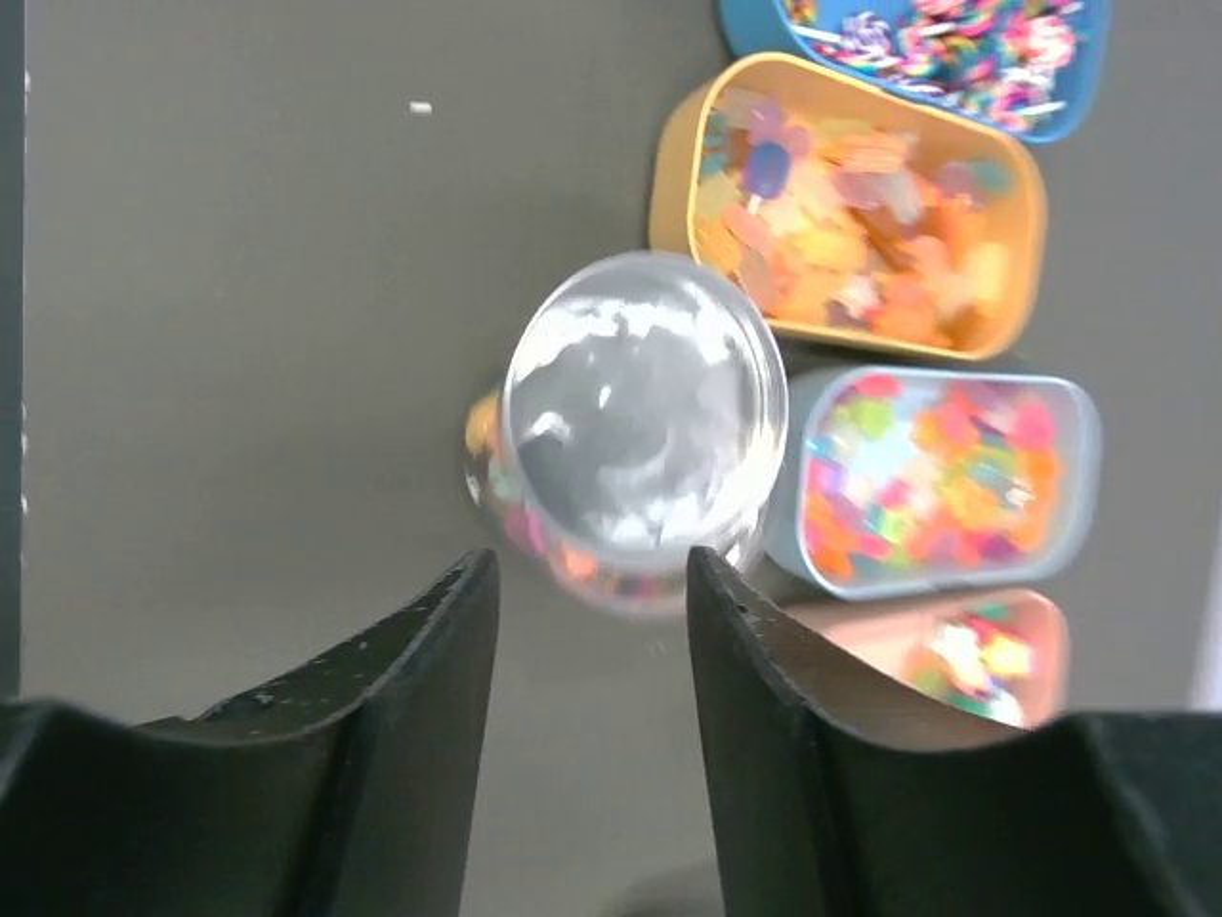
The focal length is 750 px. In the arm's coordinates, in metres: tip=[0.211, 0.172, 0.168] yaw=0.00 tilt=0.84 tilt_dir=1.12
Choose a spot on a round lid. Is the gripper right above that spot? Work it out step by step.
Round lid: at (642, 402)
Going straight down, the gripper lands at: (415, 465)
Offset right in the picture: about 0.040 m
Offset up in the picture: about 0.029 m
Picture right, in the arm's axes = (cos(yaw), sin(yaw)) = (cos(0.00), sin(0.00)) = (1.000, 0.000)
Picture up, in the arm's axes = (-sin(yaw), cos(yaw)) = (0.000, 1.000)
Move = offset right * picture right + offset up * picture up = 0.040 * (1.000, 0.000) + 0.029 * (0.000, 1.000) = (0.040, 0.029) m
Target = tip + move = (0.211, 0.172) + (0.040, 0.029) = (0.251, 0.201) m
Distance to move = sqrt(0.040^2 + 0.029^2) = 0.049 m
Lined up (within 0.02 m)? 0.049 >= 0.02, so no
